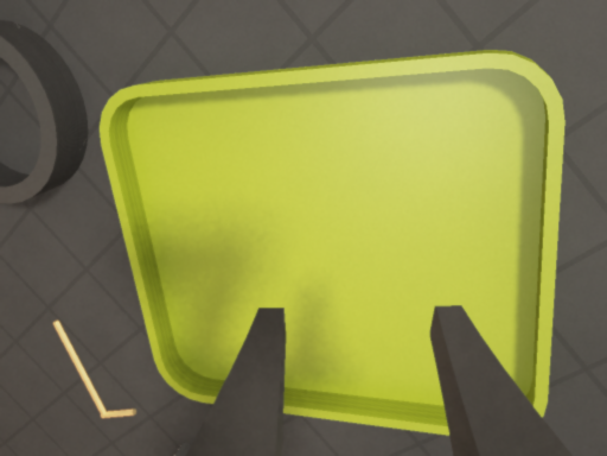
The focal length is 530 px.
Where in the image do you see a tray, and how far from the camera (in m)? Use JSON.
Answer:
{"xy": [344, 223], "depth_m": 0.260}

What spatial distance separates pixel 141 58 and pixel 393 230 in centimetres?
15.1

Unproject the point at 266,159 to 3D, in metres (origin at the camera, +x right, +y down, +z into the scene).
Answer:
(-0.018, -0.033, 0.261)

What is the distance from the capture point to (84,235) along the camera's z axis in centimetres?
32.0

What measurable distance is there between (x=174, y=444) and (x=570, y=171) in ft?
0.983

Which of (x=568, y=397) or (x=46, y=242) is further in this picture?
(x=46, y=242)

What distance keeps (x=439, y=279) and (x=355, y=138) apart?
79 mm

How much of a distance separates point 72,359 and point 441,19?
30.9 cm

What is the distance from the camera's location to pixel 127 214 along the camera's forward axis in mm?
281

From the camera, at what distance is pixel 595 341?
0.807ft

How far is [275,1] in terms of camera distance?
234 millimetres

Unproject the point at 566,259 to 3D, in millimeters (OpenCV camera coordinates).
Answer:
(117, 14, 236)

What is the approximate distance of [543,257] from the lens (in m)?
0.221

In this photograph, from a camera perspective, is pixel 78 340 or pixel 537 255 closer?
pixel 537 255

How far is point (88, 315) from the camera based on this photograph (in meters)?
0.344

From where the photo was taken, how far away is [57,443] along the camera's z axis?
0.406m

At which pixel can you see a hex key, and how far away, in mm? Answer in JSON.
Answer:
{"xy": [87, 378], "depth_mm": 363}

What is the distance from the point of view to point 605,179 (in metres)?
0.220

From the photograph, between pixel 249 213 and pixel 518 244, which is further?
pixel 249 213
